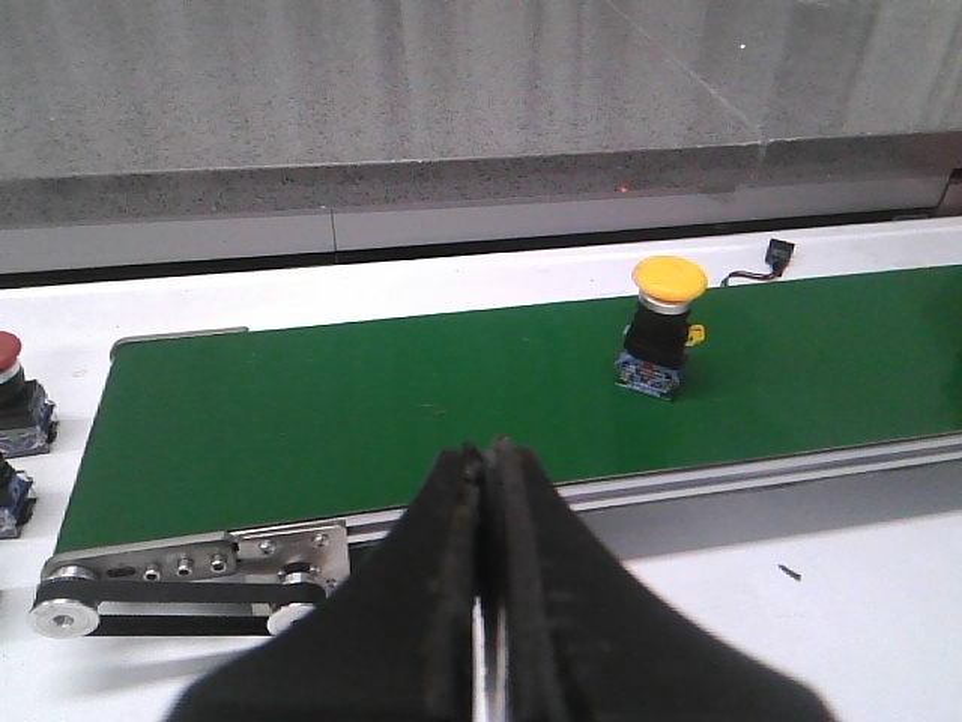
<question>What does the yellow button located at (669, 279) measure across? I need it in centimetres.</question>
<answer>~3.7 cm</answer>
<question>distance camera the yellow button located at (669, 279)
I need it in centimetres.</question>
<answer>~38.7 cm</answer>
<question>Range to the red button located at (11, 346)? I need it in centimetres.</question>
<answer>~42.9 cm</answer>
